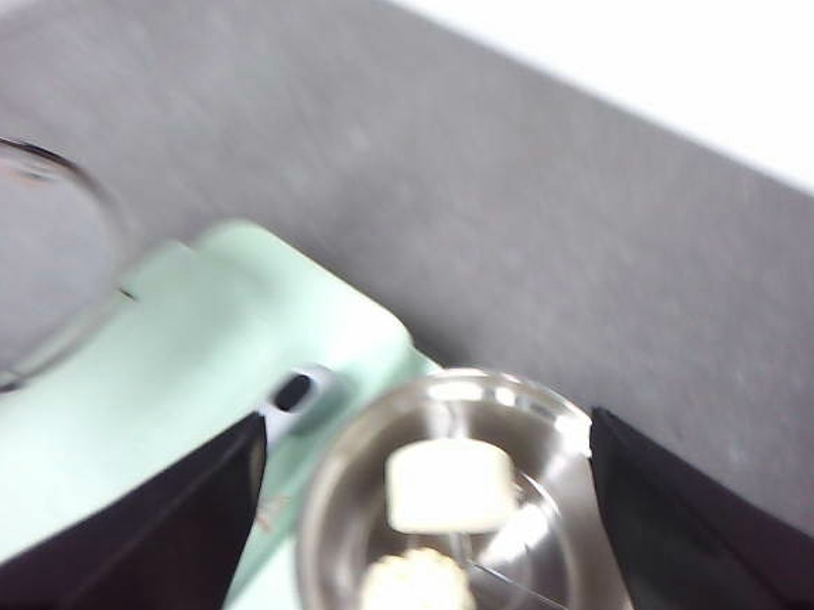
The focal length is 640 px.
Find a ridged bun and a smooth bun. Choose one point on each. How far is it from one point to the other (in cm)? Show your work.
Ridged bun: pixel (417, 589), depth: about 27.7 cm
Smooth bun: pixel (448, 485), depth: about 29.9 cm
Difference in the image plane: about 4.1 cm
Depth difference = 29.9 - 27.7 = 2.2 cm
Straight-line distance = sqrt(difference in the image plane^2 + depth difference^2) = sqrt(4.1^2 + 2.2^2) = 4.7 cm
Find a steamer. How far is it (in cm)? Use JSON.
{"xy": [556, 421], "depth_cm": 29.7}
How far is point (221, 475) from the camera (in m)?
0.098
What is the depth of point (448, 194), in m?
0.570
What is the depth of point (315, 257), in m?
0.525
